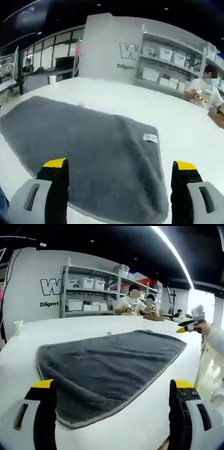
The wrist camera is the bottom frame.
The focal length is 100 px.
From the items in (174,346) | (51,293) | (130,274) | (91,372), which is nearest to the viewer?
(91,372)

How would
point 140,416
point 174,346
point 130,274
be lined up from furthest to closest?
point 130,274, point 174,346, point 140,416

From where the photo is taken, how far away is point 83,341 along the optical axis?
0.409m

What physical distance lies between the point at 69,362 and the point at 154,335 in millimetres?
513

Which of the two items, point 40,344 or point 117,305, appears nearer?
point 40,344

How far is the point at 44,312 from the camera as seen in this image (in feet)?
6.917

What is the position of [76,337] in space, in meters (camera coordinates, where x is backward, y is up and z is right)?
(-0.473, 0.003, -0.179)

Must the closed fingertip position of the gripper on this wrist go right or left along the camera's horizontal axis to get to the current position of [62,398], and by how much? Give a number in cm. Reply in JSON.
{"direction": "left", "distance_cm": 8.8}

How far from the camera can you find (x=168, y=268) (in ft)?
9.563

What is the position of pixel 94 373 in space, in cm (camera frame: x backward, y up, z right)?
(-23.0, -8.7, -4.3)

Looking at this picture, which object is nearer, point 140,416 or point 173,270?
point 140,416

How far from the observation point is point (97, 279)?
274.9 cm

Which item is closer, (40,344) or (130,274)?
(40,344)

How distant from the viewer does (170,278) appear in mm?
3828

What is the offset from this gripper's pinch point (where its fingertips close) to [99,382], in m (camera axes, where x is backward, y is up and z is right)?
(-0.078, -0.049, -0.025)

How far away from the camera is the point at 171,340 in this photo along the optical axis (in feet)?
1.710

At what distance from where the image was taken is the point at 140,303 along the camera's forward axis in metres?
1.856

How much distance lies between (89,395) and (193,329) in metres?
0.520

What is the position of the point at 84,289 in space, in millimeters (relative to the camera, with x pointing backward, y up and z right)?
(-1997, 1097, -620)

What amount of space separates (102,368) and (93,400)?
11.1 cm

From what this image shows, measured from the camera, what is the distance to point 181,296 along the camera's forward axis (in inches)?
185.99

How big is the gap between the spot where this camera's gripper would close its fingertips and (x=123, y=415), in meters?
0.089

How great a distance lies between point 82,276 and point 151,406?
10.139ft

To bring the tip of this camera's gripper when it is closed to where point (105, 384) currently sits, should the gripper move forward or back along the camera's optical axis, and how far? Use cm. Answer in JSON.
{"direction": "forward", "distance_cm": 7.3}

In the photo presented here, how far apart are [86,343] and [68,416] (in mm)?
302

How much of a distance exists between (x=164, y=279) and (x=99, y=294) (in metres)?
3.959

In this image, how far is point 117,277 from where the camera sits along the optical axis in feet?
8.889
